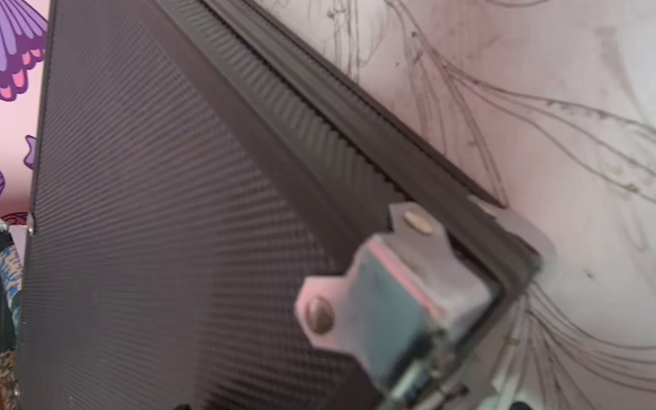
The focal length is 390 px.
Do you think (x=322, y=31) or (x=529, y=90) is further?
(x=322, y=31)

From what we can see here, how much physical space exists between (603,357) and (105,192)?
0.160 metres

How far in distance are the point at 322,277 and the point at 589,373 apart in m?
0.074

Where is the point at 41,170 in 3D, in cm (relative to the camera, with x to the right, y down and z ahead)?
(-14.6, -1.7, 20.8)

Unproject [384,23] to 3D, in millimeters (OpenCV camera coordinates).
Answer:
(19, -56, 129)

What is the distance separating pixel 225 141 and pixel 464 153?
2.61 inches

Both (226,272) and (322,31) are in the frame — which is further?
(322,31)

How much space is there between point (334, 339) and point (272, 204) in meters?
0.028

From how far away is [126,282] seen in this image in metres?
0.135

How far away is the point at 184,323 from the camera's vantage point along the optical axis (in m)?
0.105

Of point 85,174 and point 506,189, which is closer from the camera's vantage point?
point 506,189

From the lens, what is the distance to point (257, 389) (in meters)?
0.083

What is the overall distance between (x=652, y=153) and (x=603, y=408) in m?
0.057

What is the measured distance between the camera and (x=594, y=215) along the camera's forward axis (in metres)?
0.089

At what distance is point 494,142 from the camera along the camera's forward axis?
105 mm

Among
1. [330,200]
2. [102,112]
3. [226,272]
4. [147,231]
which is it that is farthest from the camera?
[102,112]

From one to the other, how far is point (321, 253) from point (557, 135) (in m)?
0.068

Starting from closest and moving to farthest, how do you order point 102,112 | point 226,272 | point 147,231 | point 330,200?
point 330,200 < point 226,272 < point 147,231 < point 102,112

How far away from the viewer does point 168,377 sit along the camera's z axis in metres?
0.114

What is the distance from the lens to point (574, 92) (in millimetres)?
90

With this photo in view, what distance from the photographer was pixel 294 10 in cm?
15.9

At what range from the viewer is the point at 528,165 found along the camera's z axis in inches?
3.89

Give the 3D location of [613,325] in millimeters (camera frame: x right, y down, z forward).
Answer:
(67, 26, 87)
